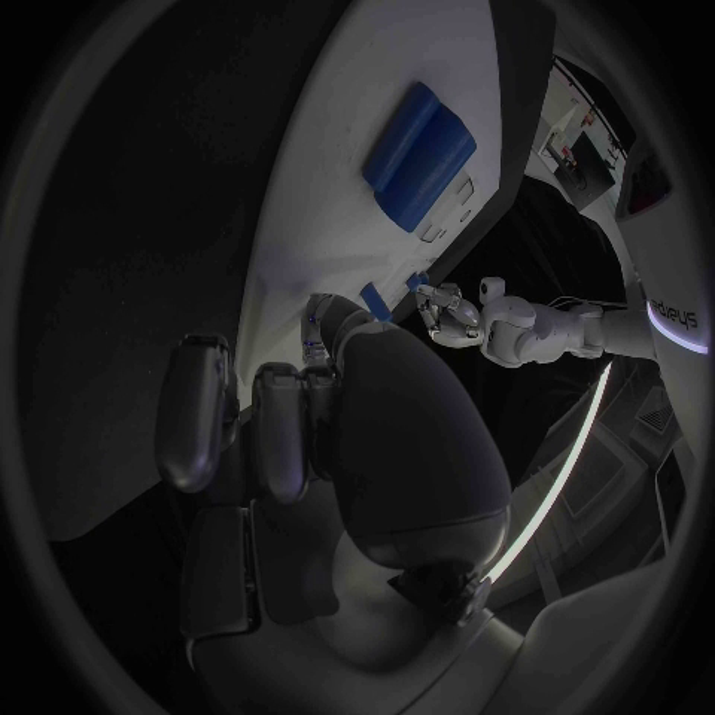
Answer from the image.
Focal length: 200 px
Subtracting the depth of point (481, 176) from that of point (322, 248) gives -0.047 m.
